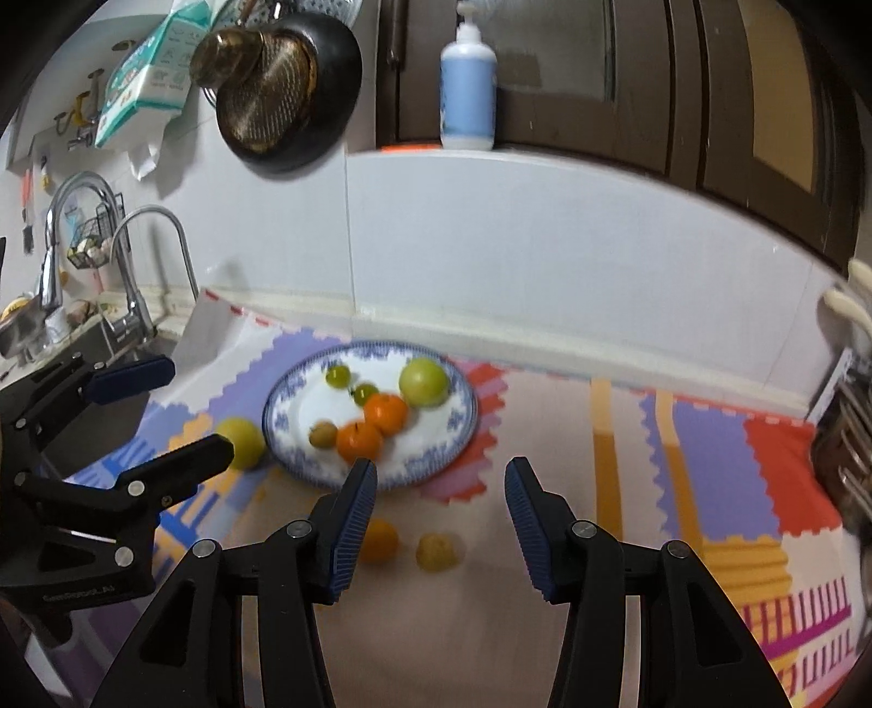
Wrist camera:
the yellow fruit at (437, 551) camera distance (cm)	19.6
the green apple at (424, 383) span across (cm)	5.0
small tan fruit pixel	(323, 434)
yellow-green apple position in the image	(244, 443)
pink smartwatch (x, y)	pink smartwatch not found
